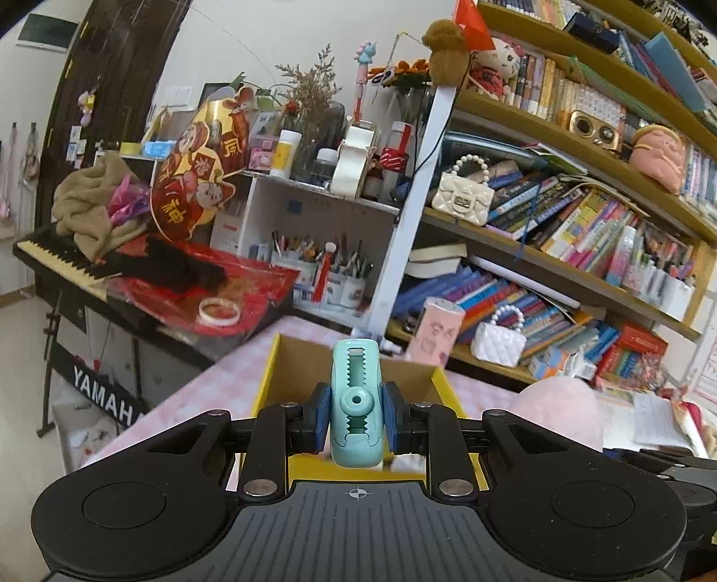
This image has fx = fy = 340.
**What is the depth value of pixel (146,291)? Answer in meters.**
0.557 m

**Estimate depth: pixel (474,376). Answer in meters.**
0.772 m

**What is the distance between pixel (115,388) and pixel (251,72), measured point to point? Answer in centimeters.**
114.0 cm

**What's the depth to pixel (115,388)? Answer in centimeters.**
82.4 cm

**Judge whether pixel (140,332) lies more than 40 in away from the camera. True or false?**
False

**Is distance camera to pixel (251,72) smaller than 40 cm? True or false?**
False

